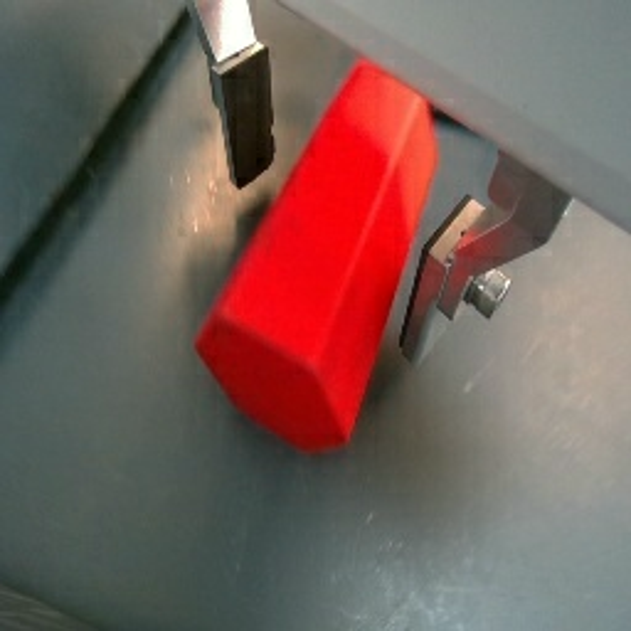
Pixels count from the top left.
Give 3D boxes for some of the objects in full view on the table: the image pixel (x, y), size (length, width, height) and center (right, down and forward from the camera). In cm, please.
- red hexagonal block: [294, 336], [9.8, 4.4, 4.5], [1.0, -1.6, 13.5] cm

